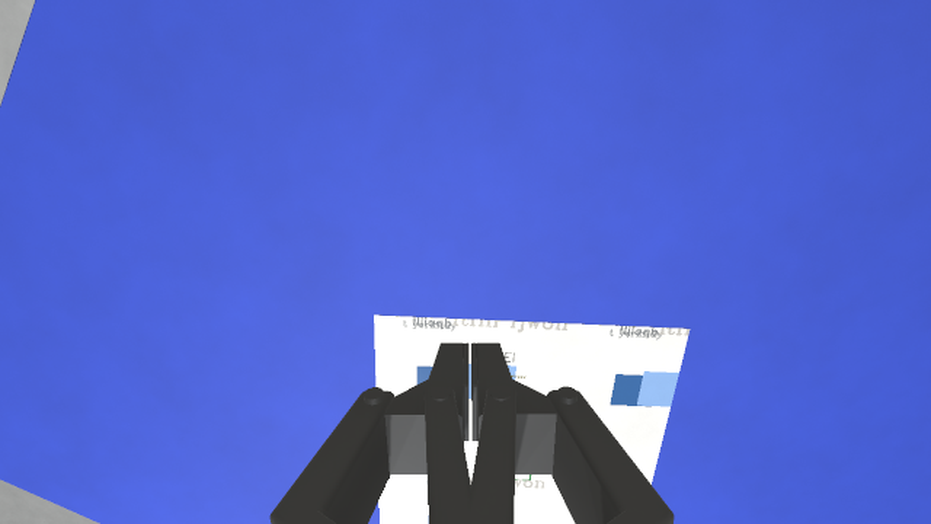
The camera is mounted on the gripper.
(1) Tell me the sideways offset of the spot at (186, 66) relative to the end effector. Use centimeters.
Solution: Left: 15.4 centimeters
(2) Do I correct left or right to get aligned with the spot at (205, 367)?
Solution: Left
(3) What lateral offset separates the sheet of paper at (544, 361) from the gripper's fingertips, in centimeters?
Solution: Right: 5.2 centimeters
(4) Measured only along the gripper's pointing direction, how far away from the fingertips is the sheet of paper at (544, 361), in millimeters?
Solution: Roughly 150 millimeters
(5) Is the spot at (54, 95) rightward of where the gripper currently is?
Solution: No
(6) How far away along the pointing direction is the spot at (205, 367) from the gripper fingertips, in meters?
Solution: Roughly 0.150 meters
